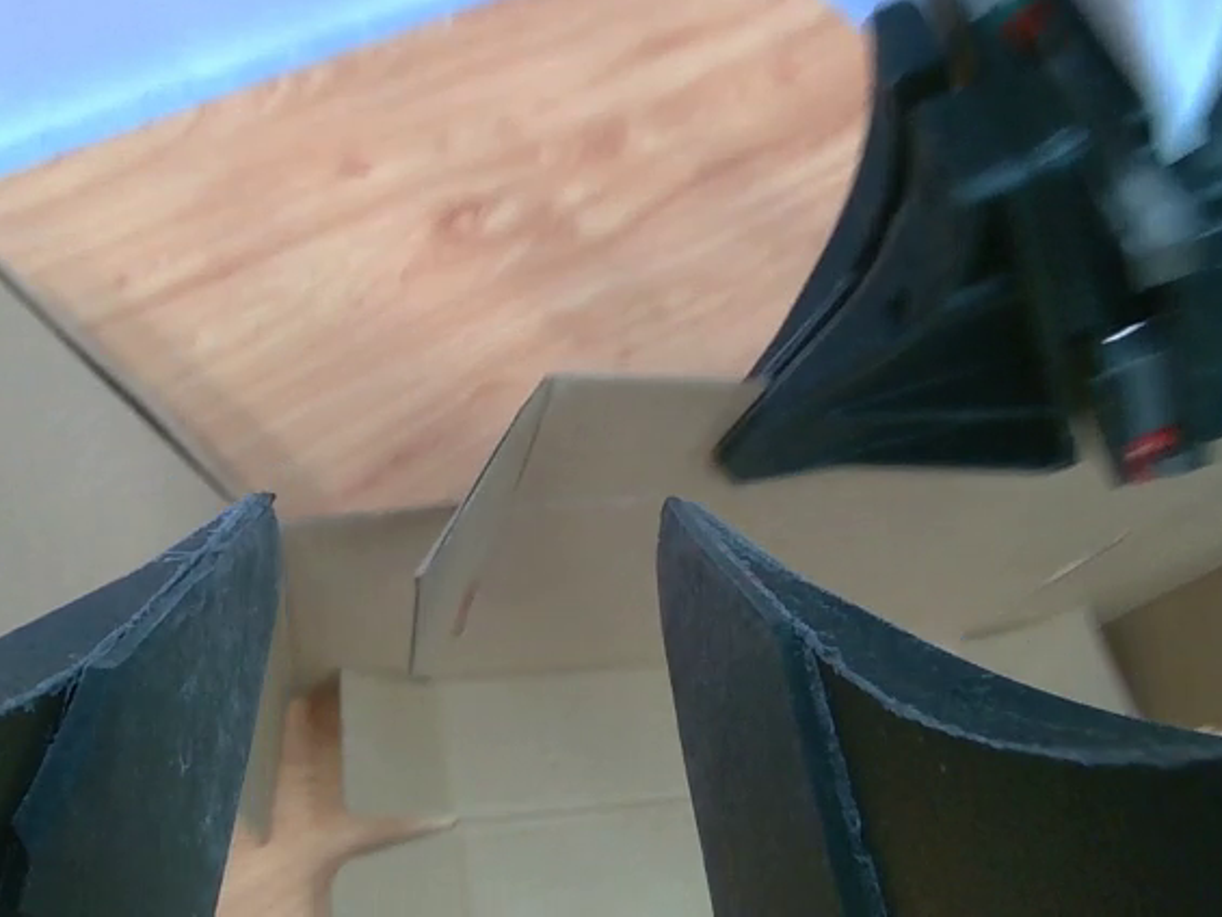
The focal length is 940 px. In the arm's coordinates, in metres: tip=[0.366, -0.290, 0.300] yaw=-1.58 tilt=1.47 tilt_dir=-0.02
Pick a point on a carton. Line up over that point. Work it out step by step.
Carton: at (1169, 597)
Going straight down, the gripper lands at: (386, 820)
Offset right in the image ≈ 0.330 m
Offset up in the image ≈ 0.084 m
Image right, in the arm's axes = (cos(yaw), sin(yaw)) = (cos(-1.58), sin(-1.58)) = (-0.009, -1.000)
Image up, in the arm's axes = (-sin(yaw), cos(yaw)) = (1.000, -0.009)
Move = offset right · image right + offset up · image up = 0.330 · (-0.009, -1.000) + 0.084 · (1.000, -0.009) = (0.081, -0.331) m
New position = tip + move = (0.366, -0.290) + (0.081, -0.331) = (0.447, -0.621) m
Distance to move = √(0.081² + (-0.331)²) = 0.341 m
Lined up to begin with (within 0.02 m)? 0.341 ≥ 0.02, so no
